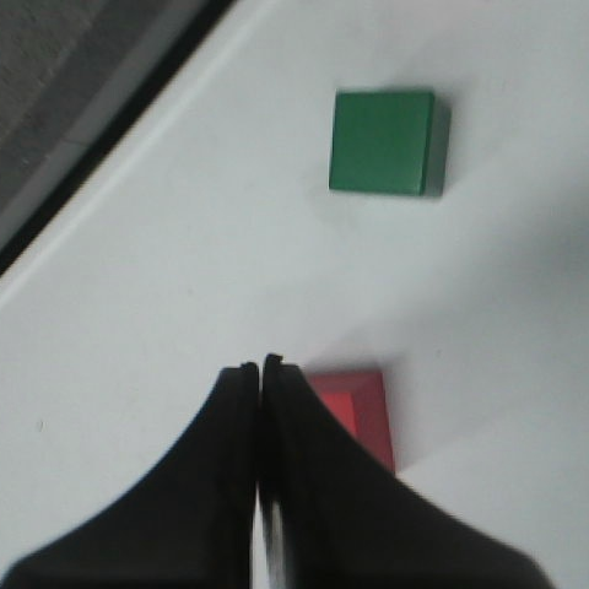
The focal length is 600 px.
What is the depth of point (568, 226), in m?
0.298
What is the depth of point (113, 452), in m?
0.449
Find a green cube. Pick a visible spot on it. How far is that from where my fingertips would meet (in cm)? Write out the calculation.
Where the fingertips would meet: pixel (255, 441), depth ≈ 11.6 cm
Green cube: pixel (388, 134), depth ≈ 28.8 cm
Ahead = object depth − fingertip depth = 28.8 − 11.6 = 17.2 cm
Right of the fingertips ≈ 6.3 cm
Down from the fingertips ≈ -9.7 cm
Distance = √(ahead² + right² + down²) = √(17.2² + 6.3² + (-9.7)²) = 20.7 cm
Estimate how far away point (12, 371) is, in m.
0.494
